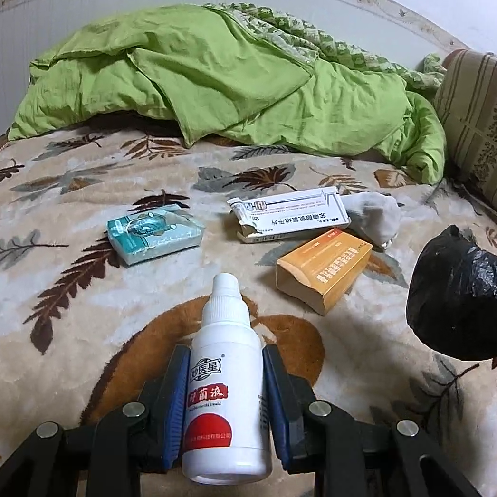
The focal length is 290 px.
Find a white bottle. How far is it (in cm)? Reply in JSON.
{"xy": [226, 444], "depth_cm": 7.6}
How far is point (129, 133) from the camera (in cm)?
49.7
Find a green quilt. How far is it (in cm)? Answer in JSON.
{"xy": [245, 73], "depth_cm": 47.7}
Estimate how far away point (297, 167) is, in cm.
44.6
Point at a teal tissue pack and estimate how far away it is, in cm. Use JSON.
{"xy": [150, 234], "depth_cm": 23.7}
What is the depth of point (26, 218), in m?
0.27
